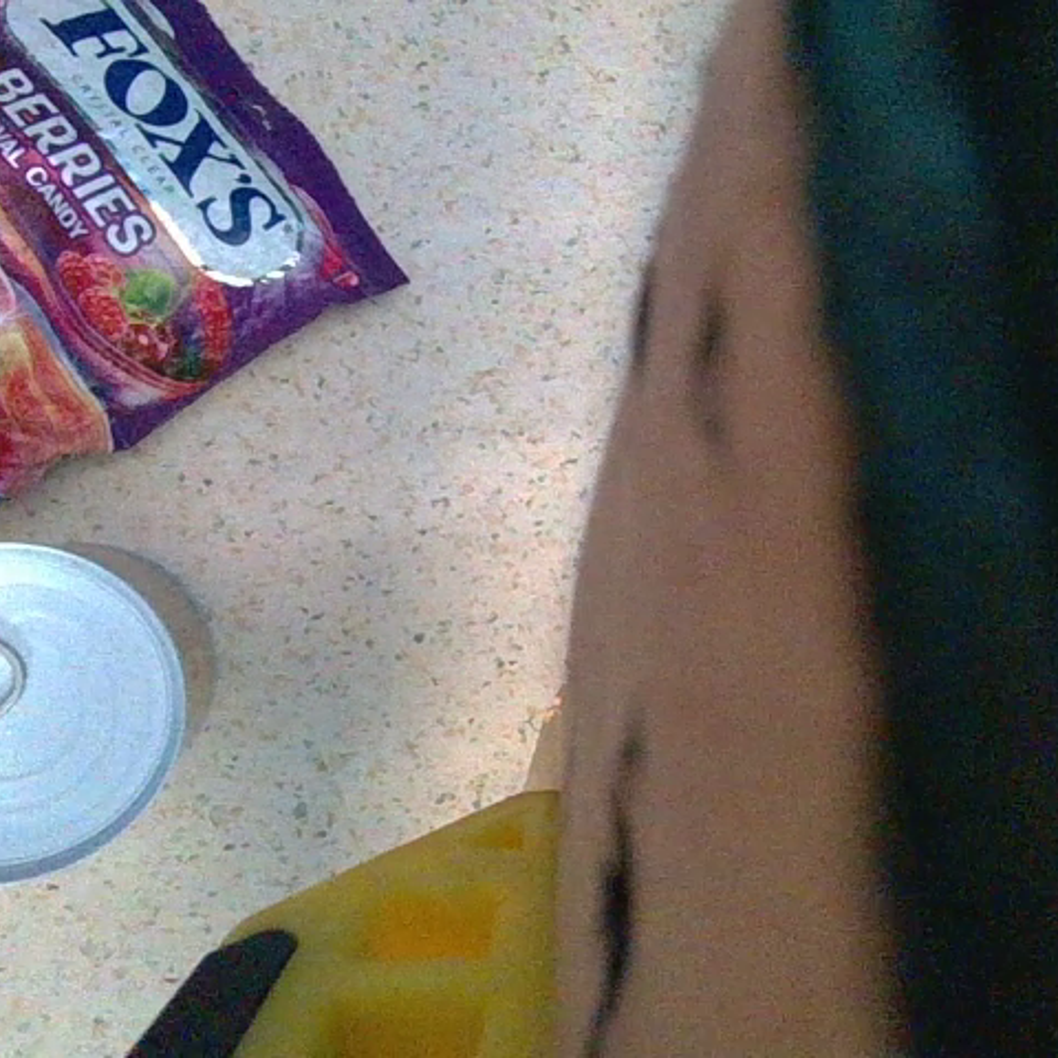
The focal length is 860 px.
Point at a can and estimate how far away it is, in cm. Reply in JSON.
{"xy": [34, 688], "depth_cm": 19.0}
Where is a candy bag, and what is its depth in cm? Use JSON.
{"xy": [102, 219], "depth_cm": 21.8}
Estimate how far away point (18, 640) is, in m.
0.19
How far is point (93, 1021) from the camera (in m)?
0.24
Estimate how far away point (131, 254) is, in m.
0.22
